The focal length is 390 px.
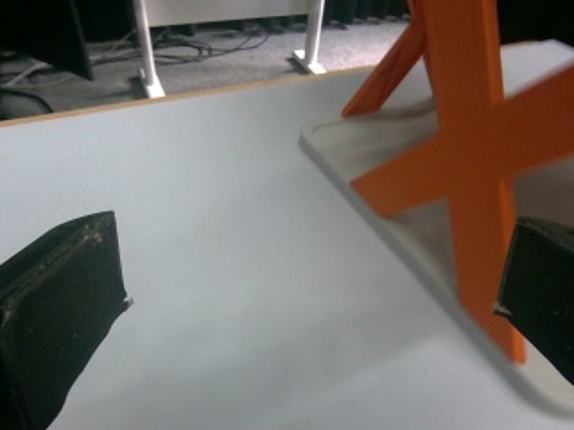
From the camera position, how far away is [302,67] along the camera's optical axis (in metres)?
1.844

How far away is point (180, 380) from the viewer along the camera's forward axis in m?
0.179

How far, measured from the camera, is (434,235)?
25.0cm

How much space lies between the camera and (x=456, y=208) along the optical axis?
0.640ft

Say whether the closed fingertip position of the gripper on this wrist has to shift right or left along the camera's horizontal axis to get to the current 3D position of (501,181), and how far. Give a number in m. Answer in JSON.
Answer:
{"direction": "right", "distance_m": 0.087}

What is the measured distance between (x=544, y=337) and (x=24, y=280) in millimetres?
99

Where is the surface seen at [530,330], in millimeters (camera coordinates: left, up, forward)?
(-53, -25, 86)

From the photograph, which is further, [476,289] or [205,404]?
[476,289]

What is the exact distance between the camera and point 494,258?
185 millimetres

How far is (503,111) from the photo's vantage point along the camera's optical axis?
0.161 m

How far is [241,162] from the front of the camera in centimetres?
30.2

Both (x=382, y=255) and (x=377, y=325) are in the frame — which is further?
(x=382, y=255)

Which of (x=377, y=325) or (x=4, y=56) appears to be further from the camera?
(x=4, y=56)

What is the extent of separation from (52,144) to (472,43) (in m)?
0.295

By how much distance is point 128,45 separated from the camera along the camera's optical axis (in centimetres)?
189.8

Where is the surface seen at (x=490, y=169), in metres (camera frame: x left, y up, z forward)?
(-0.089, 0.020, 0.173)

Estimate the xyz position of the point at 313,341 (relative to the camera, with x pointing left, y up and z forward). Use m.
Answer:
(-0.013, -0.065, 0.199)

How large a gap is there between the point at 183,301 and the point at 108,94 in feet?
5.300

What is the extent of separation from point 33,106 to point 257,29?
1.218 meters

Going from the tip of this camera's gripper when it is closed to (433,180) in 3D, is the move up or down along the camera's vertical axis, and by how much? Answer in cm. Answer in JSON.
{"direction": "up", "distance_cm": 2.6}

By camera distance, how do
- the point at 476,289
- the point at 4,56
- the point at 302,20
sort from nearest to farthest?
1. the point at 476,289
2. the point at 4,56
3. the point at 302,20

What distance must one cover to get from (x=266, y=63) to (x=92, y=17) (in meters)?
0.757

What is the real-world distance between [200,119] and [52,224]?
154 mm

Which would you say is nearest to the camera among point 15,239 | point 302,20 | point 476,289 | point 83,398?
point 83,398

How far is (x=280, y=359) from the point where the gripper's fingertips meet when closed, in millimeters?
100

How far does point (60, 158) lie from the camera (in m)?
0.287

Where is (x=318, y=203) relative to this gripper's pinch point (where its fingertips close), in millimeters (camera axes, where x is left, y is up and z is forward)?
(-16, 16, 162)
